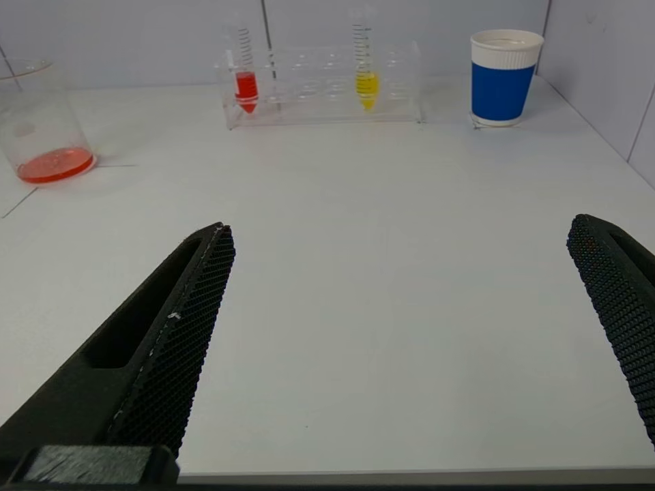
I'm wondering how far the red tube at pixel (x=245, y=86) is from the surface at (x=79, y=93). 33.1 cm
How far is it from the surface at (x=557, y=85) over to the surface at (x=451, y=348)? 49.3 cm
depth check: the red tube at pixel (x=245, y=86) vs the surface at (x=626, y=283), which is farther the red tube at pixel (x=245, y=86)
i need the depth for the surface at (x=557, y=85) 58.7 cm
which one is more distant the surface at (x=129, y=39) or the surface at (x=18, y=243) the surface at (x=129, y=39)
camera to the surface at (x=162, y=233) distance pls 38.9 cm
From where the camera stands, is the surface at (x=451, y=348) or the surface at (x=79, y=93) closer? the surface at (x=451, y=348)
